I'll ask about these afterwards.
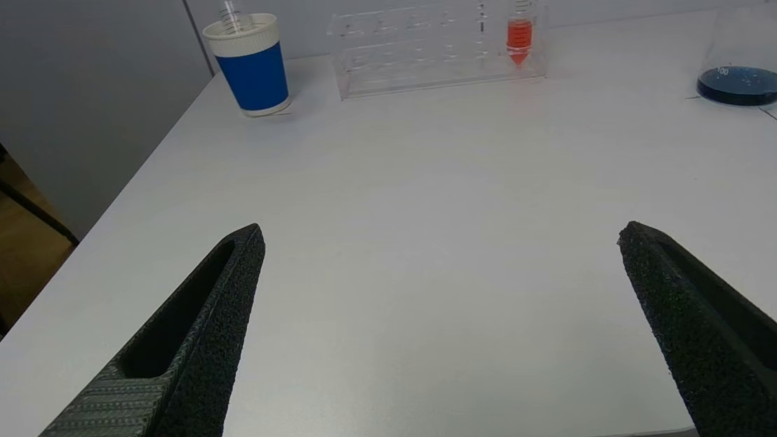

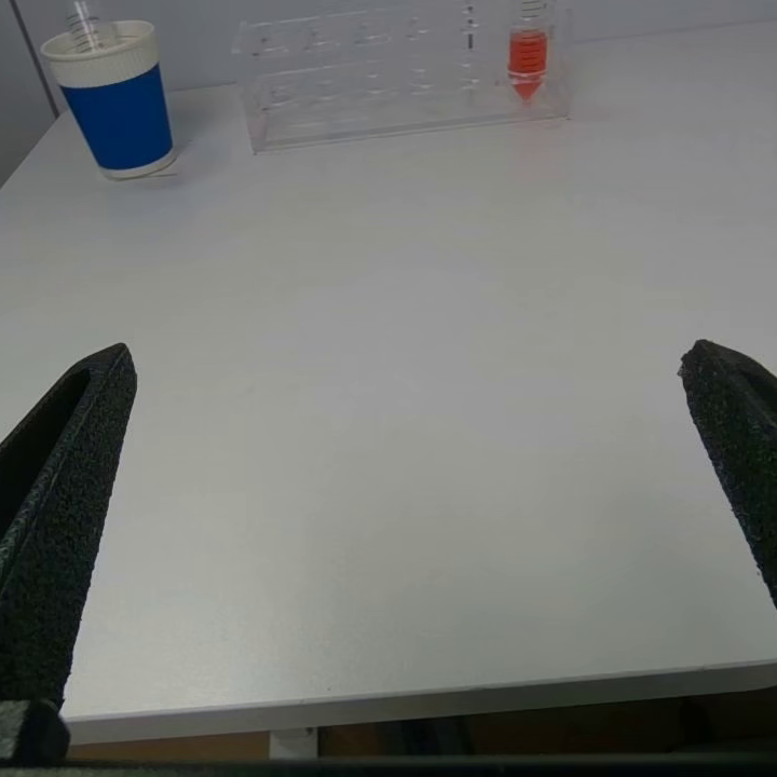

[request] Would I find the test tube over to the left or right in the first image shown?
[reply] right
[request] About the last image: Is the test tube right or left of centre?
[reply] right
